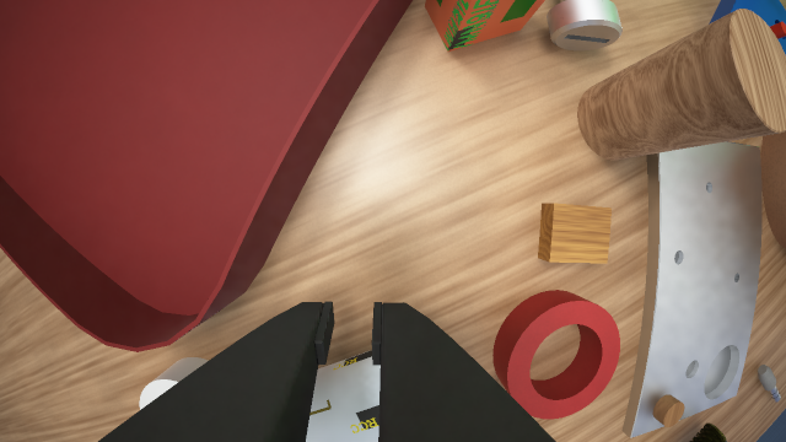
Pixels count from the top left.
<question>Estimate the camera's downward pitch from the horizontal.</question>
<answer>87 deg</answer>
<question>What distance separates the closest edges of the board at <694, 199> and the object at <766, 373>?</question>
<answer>31 millimetres</answer>
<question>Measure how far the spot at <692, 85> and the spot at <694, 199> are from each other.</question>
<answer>90 millimetres</answer>
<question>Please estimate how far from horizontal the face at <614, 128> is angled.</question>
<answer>90 deg</answer>
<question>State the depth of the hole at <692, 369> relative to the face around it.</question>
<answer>3 millimetres</answer>
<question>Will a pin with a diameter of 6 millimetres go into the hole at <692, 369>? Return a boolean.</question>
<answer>True</answer>
